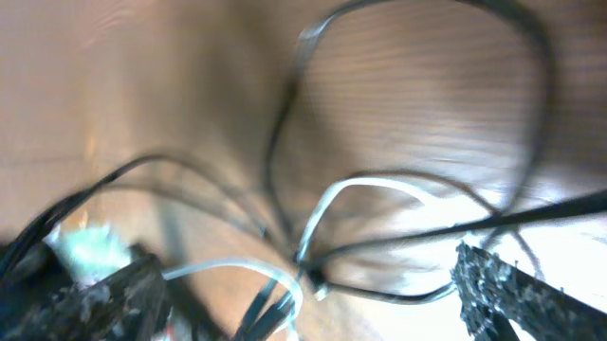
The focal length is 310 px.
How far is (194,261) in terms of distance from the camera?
386 mm

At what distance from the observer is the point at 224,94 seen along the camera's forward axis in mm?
267

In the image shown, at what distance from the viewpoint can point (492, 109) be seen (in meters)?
0.123

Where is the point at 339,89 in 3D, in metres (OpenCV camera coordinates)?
(0.022, -0.046, 0.177)

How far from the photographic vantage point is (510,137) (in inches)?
4.72

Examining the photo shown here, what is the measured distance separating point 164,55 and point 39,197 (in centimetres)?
66.3

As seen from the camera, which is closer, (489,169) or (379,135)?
(489,169)

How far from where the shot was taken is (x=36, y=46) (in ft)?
2.269

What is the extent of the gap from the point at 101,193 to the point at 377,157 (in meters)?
0.812

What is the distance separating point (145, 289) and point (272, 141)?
15.9cm

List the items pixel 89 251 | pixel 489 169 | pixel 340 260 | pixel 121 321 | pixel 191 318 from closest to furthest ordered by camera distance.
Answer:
pixel 121 321
pixel 489 169
pixel 340 260
pixel 191 318
pixel 89 251

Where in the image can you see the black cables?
(278, 127)

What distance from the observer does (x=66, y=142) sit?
76.3 cm

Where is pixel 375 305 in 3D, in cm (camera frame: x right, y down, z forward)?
(4.5, 8.2, 18.5)

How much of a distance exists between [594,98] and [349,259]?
13.9 centimetres

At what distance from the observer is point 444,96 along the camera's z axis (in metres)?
0.135

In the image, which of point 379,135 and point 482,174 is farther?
point 379,135

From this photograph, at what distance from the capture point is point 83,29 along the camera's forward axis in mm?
609

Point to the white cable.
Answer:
[368,182]
